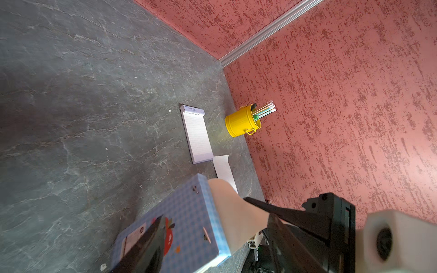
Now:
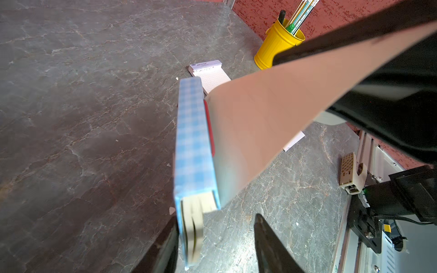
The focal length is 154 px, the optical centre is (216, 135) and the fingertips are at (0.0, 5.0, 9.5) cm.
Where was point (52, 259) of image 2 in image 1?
[10, 252]
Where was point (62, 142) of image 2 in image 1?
[57, 133]
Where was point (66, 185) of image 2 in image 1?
[48, 178]
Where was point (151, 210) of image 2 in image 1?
[115, 224]
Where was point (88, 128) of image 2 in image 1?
[85, 127]
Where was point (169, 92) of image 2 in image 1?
[160, 121]
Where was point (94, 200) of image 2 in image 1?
[69, 200]
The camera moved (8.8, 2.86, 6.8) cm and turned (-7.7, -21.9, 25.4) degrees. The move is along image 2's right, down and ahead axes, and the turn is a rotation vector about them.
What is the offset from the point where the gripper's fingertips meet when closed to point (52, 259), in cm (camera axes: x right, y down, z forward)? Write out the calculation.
In image 1: (10, 252)
Lens distortion: small
Without the rotation = (10, 252) rotated by (7.7, 21.9, -25.4) degrees = (169, 239)
Shift in x = 169 − 52 = 117 px
Pixels from centre = 169 − 216 = -47 px
Depth = (focal length × move right − pixels from centre × move ahead) ÷ shift = (154 × 8.8 − (-47) × 6.8) ÷ 117 = (1355.2 − (-319.6)) ÷ 117 = 1674.8 ÷ 117 = 14.3 cm
Right of the camera ≈ -15.4 cm
Down from the camera ≈ 10.9 cm
Offset = (right, down, depth) − fingertips = (-15.4, 10.9, 14.3) − (0.0, 5.0, 9.5) = (-15.4, 5.9, 4.8) cm
Between the fingers? no
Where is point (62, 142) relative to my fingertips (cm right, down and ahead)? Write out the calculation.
In image 1: (57, 133)
Lens distortion: small
Without the rotation = (57, 133) rotated by (7.7, 21.9, -25.4) degrees = (154, 157)
Shift in x = 154 − 62 = 92 px
Pixels from centre = 154 − 216 = -62 px
Depth = (focal length × move right − pixels from centre × move ahead) ÷ shift = (154 × 8.8 − (-62) × 6.8) ÷ 92 = (1355.2 − (-421.6)) ÷ 92 = 1776.8 ÷ 92 = 19.3 cm
Right of the camera = (x − centre x) × depth ÷ focal length = (62 − 216) × 19.3 ÷ 154 = -19.3 cm
Down from the camera = (y − centre y) × depth ÷ focal length = (142 − 135) × 19.3 ÷ 154 = 0.9 cm
Offset = (right, down, depth) − fingertips = (-19.3, 0.9, 19.3) − (0.0, 5.0, 9.5) = (-19.3, -4.1, 9.8) cm
Between the fingers? no
